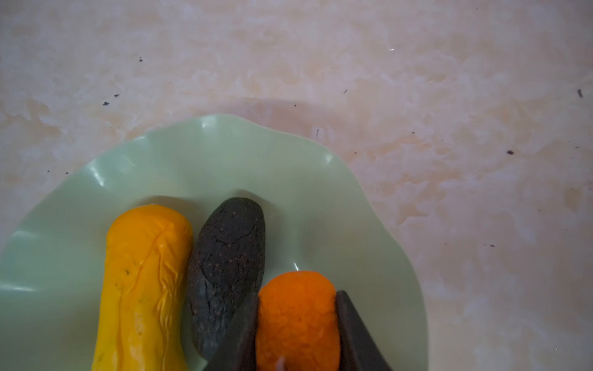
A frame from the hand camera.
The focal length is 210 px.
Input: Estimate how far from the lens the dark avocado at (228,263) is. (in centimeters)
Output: 11.9 centimeters.
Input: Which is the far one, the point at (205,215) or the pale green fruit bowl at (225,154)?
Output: The point at (205,215).
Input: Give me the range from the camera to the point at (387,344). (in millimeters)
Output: 106 millimeters.
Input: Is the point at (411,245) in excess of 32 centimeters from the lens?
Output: No.
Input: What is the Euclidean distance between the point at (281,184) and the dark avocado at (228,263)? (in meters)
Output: 0.054 meters.
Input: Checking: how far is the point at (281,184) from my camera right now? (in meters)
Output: 0.136 meters.
